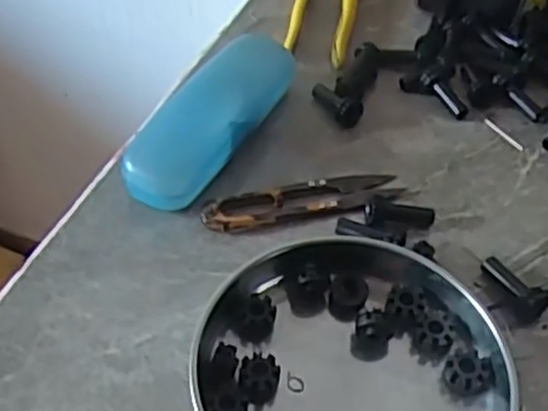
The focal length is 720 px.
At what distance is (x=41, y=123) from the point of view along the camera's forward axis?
1.16 metres

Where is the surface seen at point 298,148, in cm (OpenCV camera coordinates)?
(1.5, -3.6, 45.6)

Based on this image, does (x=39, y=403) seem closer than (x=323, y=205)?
Yes

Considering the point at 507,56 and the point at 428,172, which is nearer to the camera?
the point at 428,172

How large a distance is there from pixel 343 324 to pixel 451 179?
127 millimetres

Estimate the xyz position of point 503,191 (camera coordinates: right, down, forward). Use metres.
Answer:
(0.138, -0.009, 0.441)

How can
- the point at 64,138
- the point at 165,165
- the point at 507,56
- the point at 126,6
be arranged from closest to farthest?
the point at 165,165
the point at 507,56
the point at 126,6
the point at 64,138

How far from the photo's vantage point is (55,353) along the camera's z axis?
350 millimetres

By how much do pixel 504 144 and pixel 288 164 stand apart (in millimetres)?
143

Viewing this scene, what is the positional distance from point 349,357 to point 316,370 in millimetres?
20

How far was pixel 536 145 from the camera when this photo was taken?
470mm

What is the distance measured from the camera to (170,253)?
392 millimetres

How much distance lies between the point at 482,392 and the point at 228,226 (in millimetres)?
156

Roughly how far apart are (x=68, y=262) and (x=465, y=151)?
0.832 feet

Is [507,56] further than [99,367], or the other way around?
[507,56]

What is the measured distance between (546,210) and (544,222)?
11 mm

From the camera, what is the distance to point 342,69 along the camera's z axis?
0.51 m

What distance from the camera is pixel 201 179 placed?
0.41 meters

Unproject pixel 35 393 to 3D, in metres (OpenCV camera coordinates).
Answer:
(-0.111, 0.088, 0.335)

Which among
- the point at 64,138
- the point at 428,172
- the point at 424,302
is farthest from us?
the point at 64,138

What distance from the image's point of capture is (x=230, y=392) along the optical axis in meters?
0.32

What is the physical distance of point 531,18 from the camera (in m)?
0.55

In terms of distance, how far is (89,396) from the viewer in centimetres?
33.3
